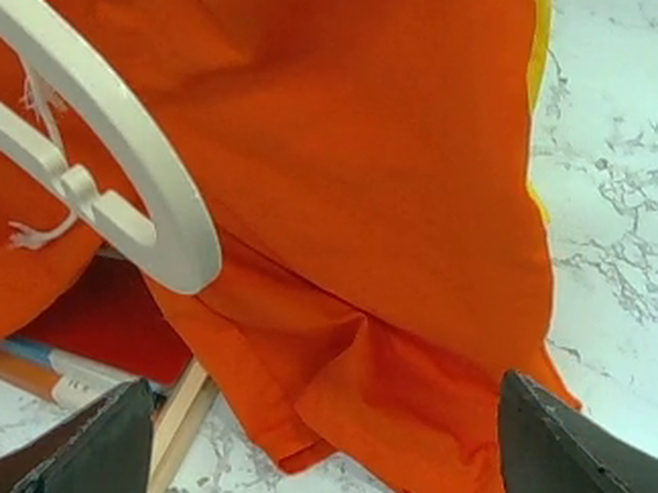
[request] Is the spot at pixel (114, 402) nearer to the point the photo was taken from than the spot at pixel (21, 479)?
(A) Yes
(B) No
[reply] B
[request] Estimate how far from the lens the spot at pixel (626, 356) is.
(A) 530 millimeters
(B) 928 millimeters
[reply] A
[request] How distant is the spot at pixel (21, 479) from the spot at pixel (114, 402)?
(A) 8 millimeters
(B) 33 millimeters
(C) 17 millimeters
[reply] B
